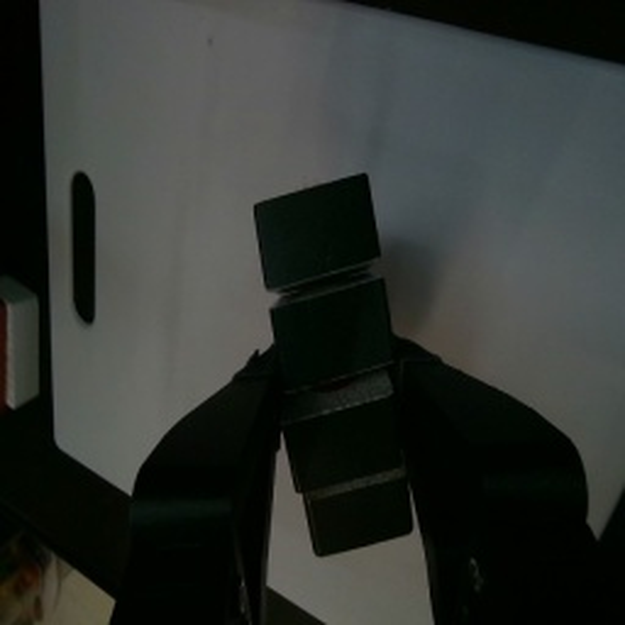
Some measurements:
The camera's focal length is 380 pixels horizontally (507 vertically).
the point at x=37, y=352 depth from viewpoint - 0.309 m
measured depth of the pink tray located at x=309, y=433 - not found
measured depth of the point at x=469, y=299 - 0.186 m
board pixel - x=489, y=245
